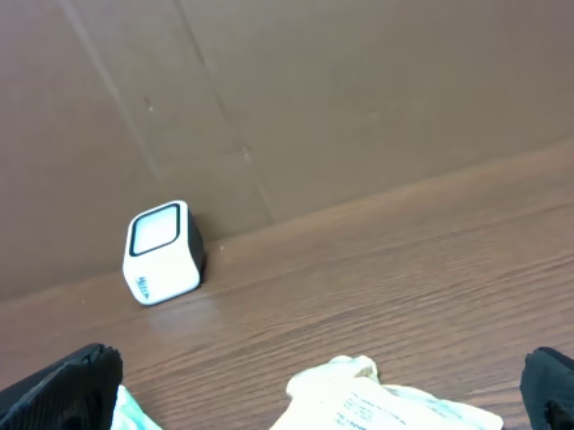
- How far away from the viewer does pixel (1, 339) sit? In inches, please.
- 25.7 in
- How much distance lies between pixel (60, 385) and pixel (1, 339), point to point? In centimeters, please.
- 70.3 cm
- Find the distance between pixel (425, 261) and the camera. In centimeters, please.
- 42.9 cm
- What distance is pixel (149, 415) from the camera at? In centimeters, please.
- 38.6 cm
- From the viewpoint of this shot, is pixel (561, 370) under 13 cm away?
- yes
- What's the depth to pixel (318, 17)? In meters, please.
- 0.533 m
